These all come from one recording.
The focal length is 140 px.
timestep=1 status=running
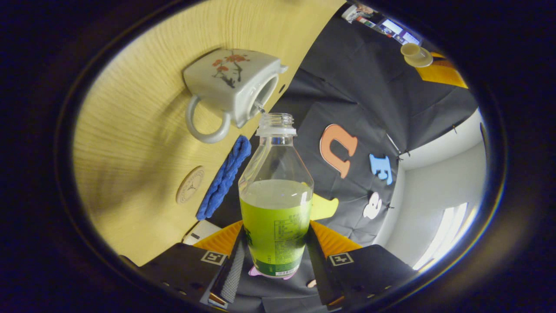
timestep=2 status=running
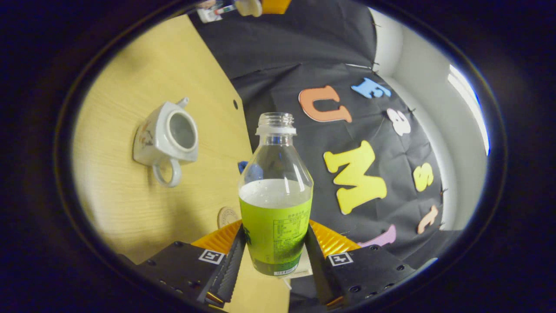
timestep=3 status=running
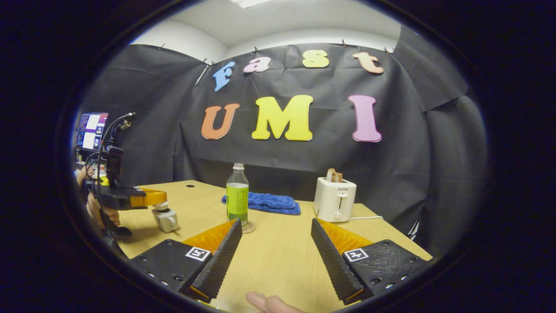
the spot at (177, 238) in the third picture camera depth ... 22.2cm
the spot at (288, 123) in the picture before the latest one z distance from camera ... 11.1cm
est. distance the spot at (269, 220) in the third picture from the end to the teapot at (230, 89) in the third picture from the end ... 9.9cm
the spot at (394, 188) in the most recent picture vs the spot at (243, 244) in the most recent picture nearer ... the spot at (243, 244) in the most recent picture
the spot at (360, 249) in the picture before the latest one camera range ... 6.3cm
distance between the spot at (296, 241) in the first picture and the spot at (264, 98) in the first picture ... 13.9cm
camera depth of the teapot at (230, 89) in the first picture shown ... 6.3cm
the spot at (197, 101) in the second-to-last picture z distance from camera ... 26.2cm
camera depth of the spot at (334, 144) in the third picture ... 65.7cm
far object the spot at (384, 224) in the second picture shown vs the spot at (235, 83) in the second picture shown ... the spot at (235, 83) in the second picture shown
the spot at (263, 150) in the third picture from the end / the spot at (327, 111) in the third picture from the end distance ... 90.3cm
